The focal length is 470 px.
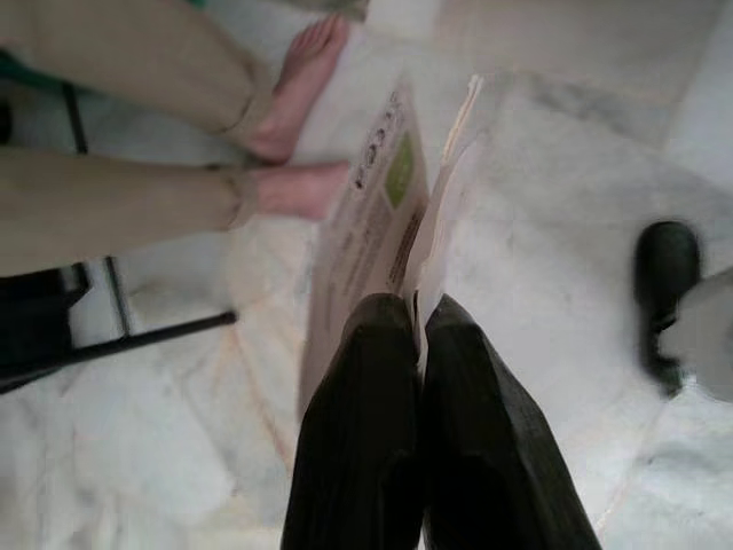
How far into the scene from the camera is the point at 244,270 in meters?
0.806

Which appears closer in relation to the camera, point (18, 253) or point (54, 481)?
point (18, 253)

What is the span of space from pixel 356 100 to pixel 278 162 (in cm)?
15.8

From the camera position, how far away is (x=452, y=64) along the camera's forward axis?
638 millimetres

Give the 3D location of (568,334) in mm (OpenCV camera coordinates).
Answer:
(260, 78, 597)

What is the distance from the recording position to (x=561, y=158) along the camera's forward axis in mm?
590

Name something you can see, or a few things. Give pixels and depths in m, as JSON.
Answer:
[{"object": "flat printed paper packet", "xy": [383, 218], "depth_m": 0.128}]

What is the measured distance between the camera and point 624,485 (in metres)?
0.582

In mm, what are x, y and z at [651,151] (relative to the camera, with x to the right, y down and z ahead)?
(342, -150, 551)

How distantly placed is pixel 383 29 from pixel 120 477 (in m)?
1.007

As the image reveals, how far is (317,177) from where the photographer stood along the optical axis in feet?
2.251

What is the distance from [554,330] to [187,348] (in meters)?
0.652

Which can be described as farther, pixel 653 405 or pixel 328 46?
pixel 328 46

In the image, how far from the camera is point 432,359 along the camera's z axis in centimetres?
6.8

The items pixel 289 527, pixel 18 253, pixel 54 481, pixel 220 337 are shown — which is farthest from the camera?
pixel 54 481

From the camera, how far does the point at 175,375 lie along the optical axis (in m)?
0.882

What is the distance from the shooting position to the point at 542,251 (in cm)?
60.5

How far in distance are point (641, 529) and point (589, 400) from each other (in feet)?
0.571
